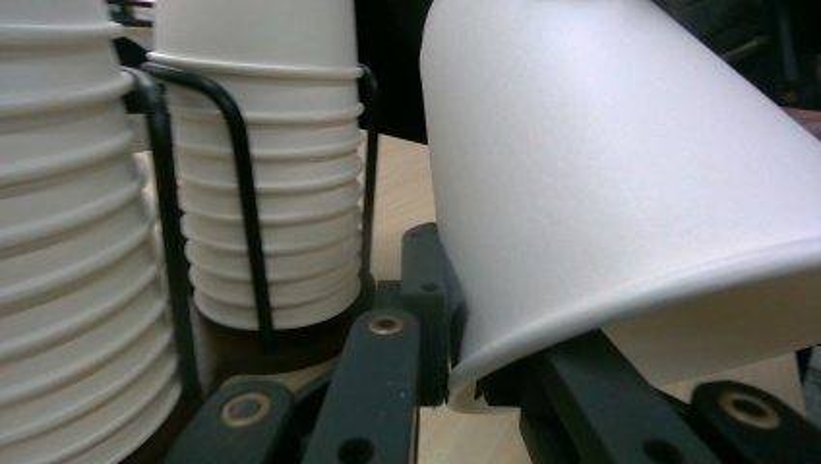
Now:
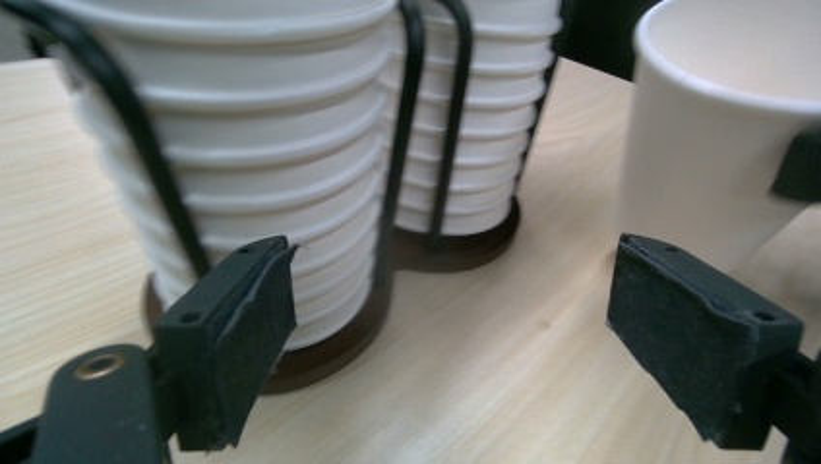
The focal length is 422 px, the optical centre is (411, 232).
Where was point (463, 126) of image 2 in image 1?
[262, 213]
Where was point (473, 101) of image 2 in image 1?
[265, 187]
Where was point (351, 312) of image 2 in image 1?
[144, 436]
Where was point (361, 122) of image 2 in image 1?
[78, 215]
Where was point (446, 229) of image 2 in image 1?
[279, 322]
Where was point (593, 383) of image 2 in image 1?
out of view
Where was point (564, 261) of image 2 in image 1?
hidden
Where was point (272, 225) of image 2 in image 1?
out of view
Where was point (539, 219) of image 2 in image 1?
hidden
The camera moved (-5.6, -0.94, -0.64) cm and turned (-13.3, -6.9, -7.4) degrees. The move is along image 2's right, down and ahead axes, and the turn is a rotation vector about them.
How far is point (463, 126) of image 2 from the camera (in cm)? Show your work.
In image 1: (262, 213)
Lens distortion: small
Corrected for the turn = (262, 213) rotated by (13.3, 6.9, 7.4) degrees = (322, 98)
Shift in x = 322 - 463 = -141 px
Pixels from centre = 322 - 411 = -89 px
Depth = (focal length · move right - pixels from centre · move ahead) / shift = (422 · (-5.6) - (-89) · (-0.64)) / (-141) = (-2363.2 - 56.96) / (-141) = -2420.16 / (-141) = 17.2 cm
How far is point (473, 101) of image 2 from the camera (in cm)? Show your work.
In image 1: (265, 187)
Lens distortion: small
Corrected for the turn = (265, 187) rotated by (13.3, 6.9, 7.4) degrees = (327, 71)
Shift in x = 327 - 473 = -146 px
Pixels from centre = 327 - 411 = -84 px
Depth = (focal length · move right - pixels from centre · move ahead) / shift = (422 · (-5.6) - (-84) · (-0.64)) / (-146) = (-2363.2 - 53.76) / (-146) = -2416.96 / (-146) = 16.6 cm
